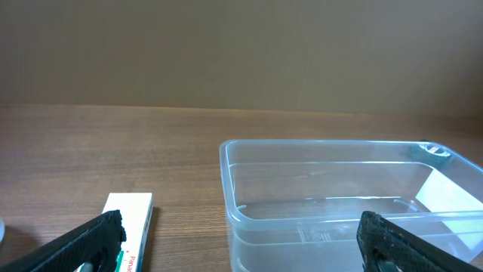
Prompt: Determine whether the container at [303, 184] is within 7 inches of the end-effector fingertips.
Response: no

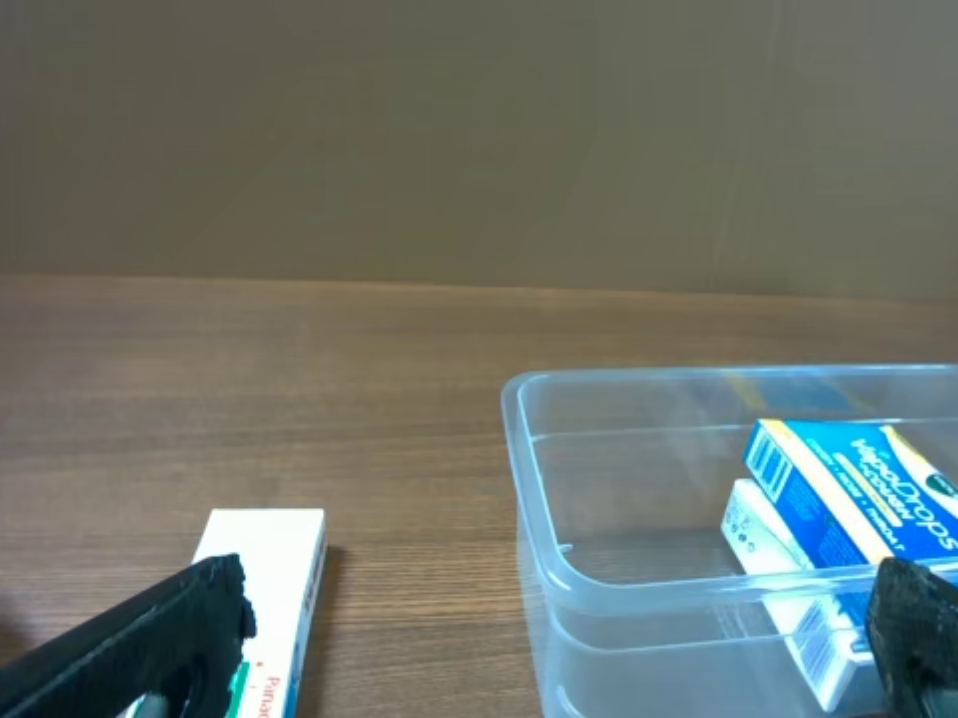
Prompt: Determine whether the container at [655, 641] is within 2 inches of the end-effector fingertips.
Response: no

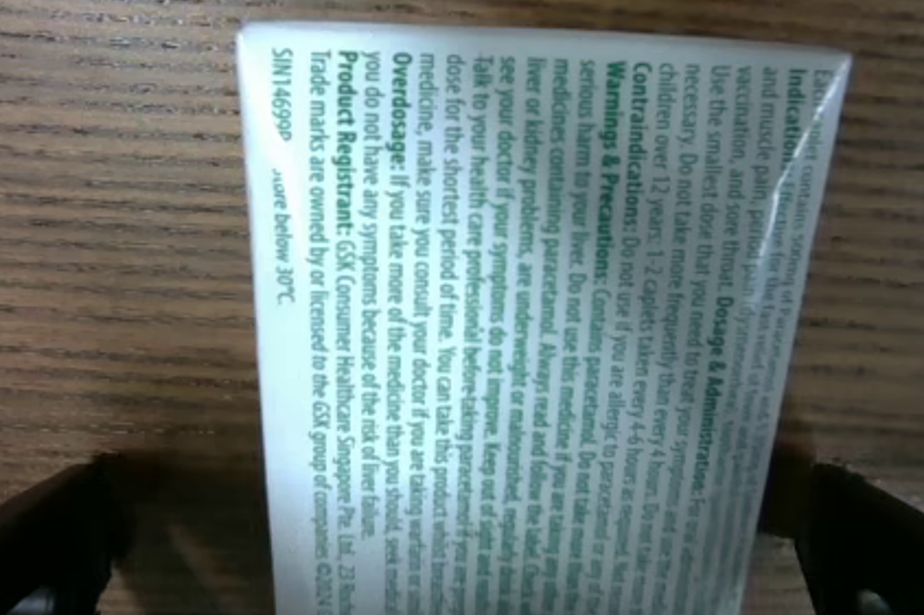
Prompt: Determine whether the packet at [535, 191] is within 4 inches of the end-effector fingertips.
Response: yes

